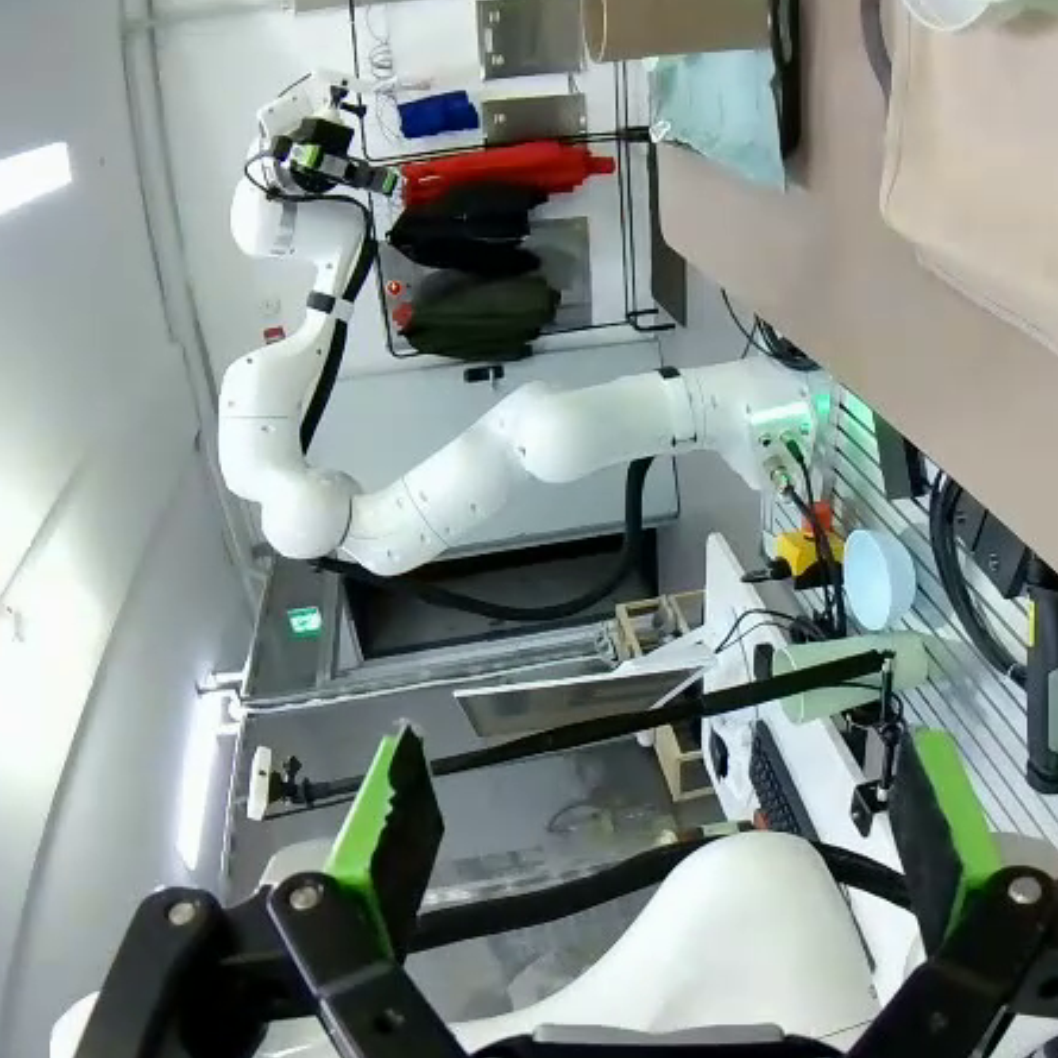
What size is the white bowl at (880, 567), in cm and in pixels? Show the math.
True size ≈ 10.4 cm
Edge pixels: (880, 531), (880, 628)
Apparent size = 628 - 531 = 97 px
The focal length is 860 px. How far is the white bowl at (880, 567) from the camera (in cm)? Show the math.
Distance from the camera = focal length * true size / apparent size = 860 * 10.4 / 97 = 92.2 cm
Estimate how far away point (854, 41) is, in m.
0.554
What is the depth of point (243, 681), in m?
3.850
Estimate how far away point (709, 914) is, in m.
0.414
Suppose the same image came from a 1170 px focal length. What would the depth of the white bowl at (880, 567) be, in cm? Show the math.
Distance from the camera = focal length * true size / apparent size = 1170 * 10.4 / 97 = 125.4 cm
